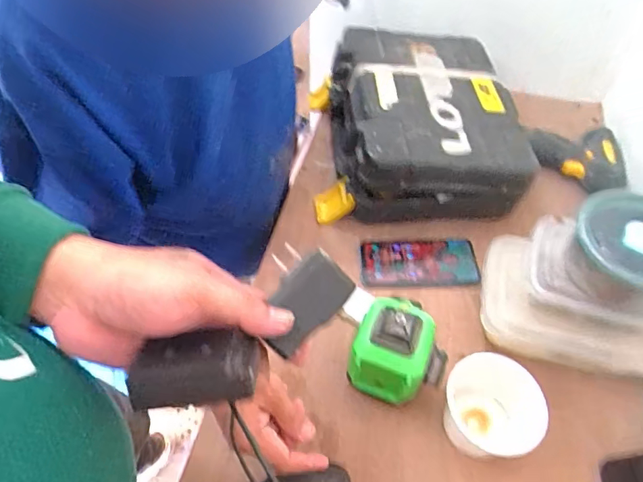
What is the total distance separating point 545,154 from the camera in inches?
29.18

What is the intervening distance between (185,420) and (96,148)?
1.05 m

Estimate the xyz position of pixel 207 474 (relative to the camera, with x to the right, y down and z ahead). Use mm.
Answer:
(-121, 249, 511)

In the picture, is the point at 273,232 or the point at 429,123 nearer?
the point at 429,123

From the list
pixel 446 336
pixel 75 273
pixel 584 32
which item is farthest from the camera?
pixel 584 32

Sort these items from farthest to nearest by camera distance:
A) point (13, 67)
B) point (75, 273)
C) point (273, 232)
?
point (273, 232) → point (13, 67) → point (75, 273)

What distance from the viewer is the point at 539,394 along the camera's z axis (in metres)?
0.47

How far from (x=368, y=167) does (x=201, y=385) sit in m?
0.41

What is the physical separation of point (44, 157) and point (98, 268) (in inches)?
6.36

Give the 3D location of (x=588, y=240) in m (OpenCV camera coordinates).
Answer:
(0.267, 0.000, 0.479)

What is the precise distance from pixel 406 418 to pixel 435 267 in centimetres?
21.1

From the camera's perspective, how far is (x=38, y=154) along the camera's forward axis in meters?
0.38

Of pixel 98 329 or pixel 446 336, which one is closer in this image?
pixel 98 329

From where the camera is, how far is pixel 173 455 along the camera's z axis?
1240 mm

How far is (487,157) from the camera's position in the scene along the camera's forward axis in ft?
2.03

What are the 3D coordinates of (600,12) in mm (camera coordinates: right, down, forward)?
(453, -372, 779)

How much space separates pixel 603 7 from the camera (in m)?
0.77

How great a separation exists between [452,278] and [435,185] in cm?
12.7

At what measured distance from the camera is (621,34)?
2.584ft

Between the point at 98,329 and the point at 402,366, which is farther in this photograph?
the point at 402,366

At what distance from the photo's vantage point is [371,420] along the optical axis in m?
0.55

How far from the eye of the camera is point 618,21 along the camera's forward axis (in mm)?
775

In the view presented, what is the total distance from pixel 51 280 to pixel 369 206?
0.46 m
